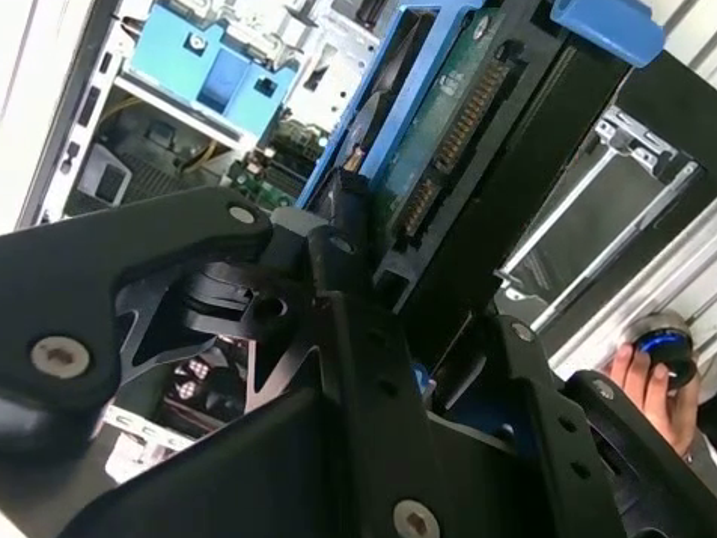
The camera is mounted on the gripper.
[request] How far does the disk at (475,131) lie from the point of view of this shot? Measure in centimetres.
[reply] 11.3 centimetres
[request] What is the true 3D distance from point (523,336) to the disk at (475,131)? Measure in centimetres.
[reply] 4.3 centimetres
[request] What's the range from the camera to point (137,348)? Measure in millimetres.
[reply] 99 millimetres
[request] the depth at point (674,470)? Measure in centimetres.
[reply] 10.3 centimetres
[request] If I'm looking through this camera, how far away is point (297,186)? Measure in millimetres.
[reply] 513 millimetres
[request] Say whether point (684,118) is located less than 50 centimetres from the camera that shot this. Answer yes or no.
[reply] yes
